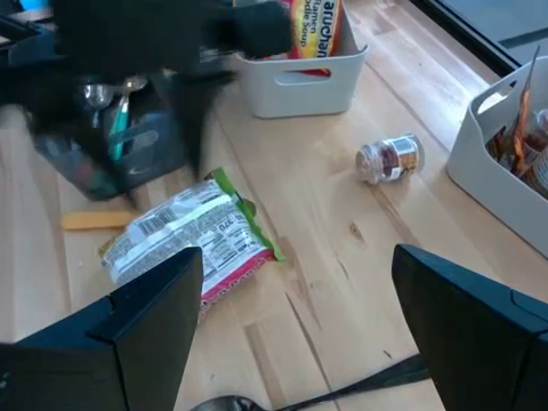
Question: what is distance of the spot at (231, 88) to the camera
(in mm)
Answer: 466

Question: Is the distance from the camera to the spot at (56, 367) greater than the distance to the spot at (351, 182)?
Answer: No

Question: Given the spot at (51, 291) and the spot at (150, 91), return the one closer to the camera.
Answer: spot at (51, 291)

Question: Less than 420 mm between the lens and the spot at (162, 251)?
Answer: Yes

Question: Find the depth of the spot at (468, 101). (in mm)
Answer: 443

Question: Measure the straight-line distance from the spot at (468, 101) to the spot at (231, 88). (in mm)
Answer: 289

